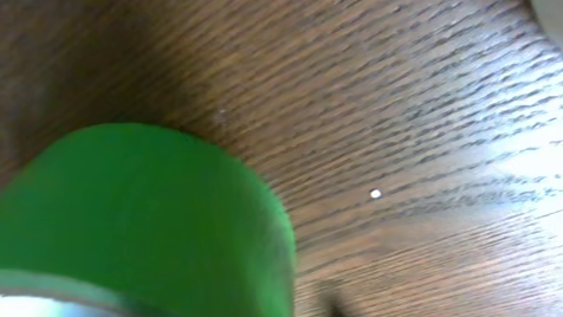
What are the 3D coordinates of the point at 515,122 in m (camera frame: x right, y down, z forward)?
(0.055, -0.009, 0.095)

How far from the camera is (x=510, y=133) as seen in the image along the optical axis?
97 mm

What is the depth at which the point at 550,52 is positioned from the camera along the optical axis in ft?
0.284

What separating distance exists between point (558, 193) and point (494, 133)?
1.08 inches

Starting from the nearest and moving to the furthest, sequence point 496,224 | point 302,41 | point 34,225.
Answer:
point 34,225 → point 302,41 → point 496,224

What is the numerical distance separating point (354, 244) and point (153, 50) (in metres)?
0.079

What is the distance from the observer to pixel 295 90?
0.305ft

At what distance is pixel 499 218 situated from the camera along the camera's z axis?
0.111m

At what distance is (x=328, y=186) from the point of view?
0.353 feet

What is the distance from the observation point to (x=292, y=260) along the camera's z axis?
10.9cm

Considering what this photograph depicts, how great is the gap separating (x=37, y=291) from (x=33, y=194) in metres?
0.024

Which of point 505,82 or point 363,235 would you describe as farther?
point 363,235

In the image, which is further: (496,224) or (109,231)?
(496,224)

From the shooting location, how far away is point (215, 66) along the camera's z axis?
0.090 meters

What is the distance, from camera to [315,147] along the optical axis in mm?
101

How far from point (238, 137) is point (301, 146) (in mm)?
16

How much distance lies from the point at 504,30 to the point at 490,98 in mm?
16

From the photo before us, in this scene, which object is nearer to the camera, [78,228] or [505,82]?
[78,228]

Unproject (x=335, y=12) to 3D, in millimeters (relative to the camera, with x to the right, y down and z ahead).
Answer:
(11, -31, 83)

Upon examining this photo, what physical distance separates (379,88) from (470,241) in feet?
0.190

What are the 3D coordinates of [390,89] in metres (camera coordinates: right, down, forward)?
(0.025, -0.016, 0.092)

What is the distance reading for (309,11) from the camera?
0.273ft

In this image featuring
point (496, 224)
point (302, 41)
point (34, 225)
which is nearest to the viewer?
point (34, 225)
